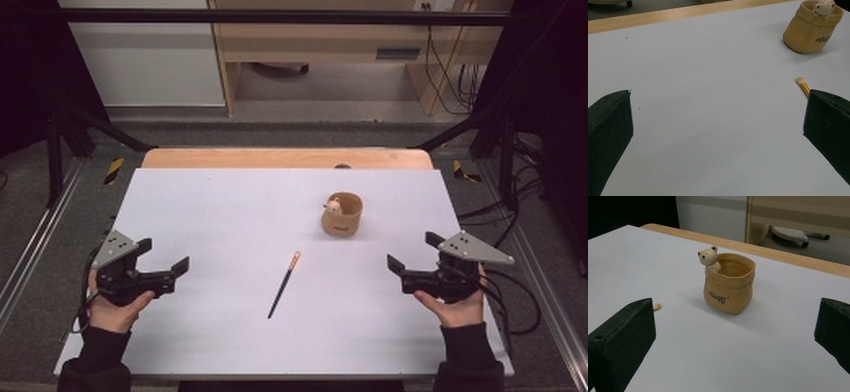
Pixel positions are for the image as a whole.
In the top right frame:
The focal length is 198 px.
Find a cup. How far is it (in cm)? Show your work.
Location: (811, 29)
Edge pixels: (796, 13), (831, 33)
Span in the image = sqrt((831 - 796)^2 + (33 - 13)^2) = 40 px
Actual span: about 7.3 cm
Distance = focal length * actual span / span in the image = 198 * 7.3 / 40 = 36.1 cm
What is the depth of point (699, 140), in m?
0.233
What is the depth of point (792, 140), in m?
0.243
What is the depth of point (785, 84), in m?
0.315
